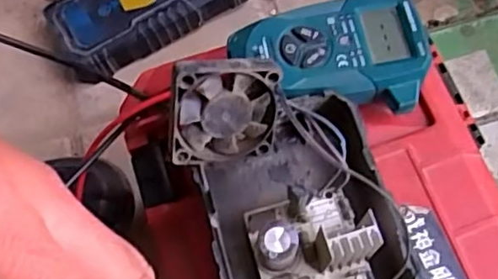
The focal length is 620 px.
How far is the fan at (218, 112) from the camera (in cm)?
28.9
